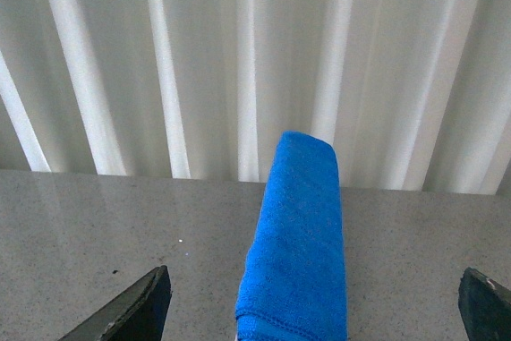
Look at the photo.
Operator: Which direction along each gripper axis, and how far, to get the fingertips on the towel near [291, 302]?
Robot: right by 0.3 centimeters, down by 15.3 centimeters, forward by 14.5 centimeters
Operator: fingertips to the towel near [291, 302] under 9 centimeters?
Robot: no
